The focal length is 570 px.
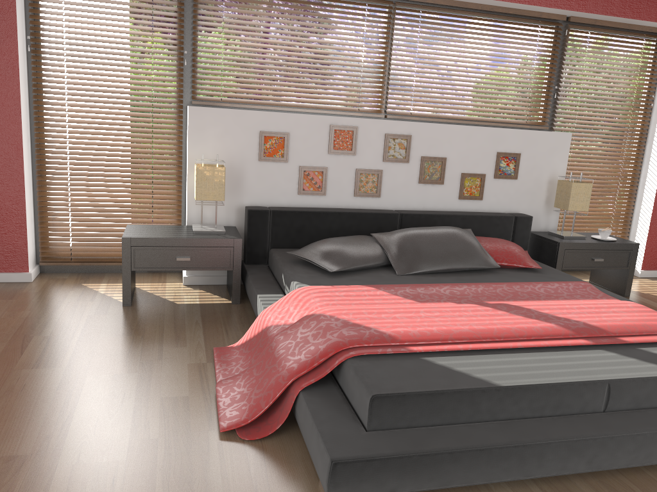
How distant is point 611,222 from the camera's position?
5043 millimetres

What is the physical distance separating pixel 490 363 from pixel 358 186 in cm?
214

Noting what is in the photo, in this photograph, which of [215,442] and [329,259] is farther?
[329,259]

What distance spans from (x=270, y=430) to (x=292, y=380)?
20 centimetres

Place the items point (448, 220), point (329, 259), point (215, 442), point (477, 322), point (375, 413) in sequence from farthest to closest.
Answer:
point (448, 220) → point (329, 259) → point (477, 322) → point (215, 442) → point (375, 413)

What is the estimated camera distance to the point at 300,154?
3922 mm

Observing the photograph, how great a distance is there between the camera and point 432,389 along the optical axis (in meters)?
1.91

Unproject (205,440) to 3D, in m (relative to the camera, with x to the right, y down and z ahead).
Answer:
(-0.45, 0.71, 2.07)

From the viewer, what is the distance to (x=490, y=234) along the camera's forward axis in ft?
13.9

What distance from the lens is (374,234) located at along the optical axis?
3.63m

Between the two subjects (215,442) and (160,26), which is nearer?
(215,442)

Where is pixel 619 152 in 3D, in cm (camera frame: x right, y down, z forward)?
(254, -82, 497)

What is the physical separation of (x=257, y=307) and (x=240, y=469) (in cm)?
128

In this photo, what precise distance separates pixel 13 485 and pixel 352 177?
2.84 meters

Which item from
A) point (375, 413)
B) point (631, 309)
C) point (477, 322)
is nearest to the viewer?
point (375, 413)

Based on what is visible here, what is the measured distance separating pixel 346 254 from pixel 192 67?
171 cm

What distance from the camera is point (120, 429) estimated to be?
6.91ft

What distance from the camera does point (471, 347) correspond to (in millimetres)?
2251

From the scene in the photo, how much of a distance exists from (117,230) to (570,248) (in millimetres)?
3241

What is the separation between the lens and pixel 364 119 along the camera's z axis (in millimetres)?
3981

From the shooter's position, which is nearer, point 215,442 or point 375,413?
point 375,413

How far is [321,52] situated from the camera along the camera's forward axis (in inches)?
160

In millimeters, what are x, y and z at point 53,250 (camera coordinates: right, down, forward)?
(-1890, 33, 3911)
